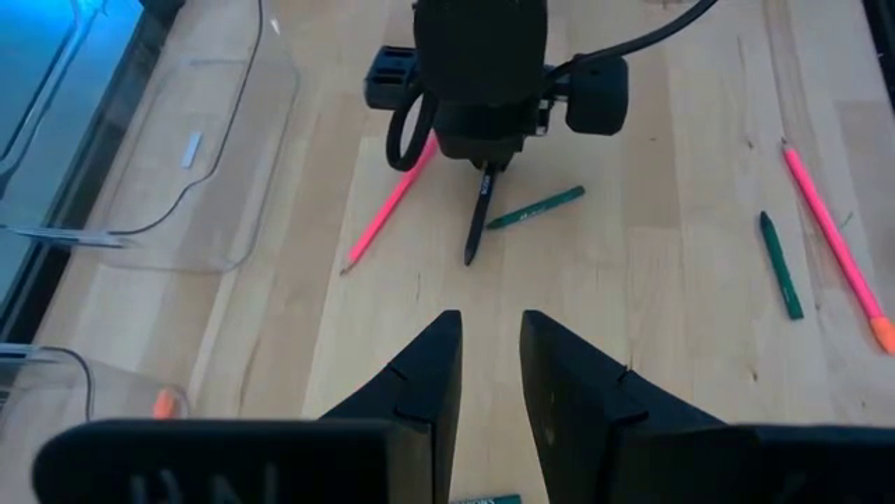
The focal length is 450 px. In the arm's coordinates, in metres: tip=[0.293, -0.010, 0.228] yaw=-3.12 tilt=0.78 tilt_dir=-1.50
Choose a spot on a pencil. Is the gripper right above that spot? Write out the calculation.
Pencil: at (769, 231)
Going straight down, the gripper lands at: (485, 422)
Offset right in the image ≈ 0.234 m
Offset up in the image ≈ 0.140 m
Image right, in the arm's axes = (cos(yaw), sin(yaw)) = (cos(-3.12), sin(-3.12)) = (-1.000, -0.022)
Image up, in the arm's axes = (-sin(yaw), cos(yaw)) = (0.022, -1.000)
Move = offset right × image right + offset up × image up = 0.234 × (-1.000, -0.022) + 0.140 × (0.022, -1.000) = (-0.231, -0.145) m
New position = tip + move = (0.293, -0.010) + (-0.231, -0.145) = (0.062, -0.155) m
Distance to move = √((-0.231)² + (-0.145)²) = 0.273 m
Lined up (within 0.02 m)? 0.273 ≥ 0.02, so no
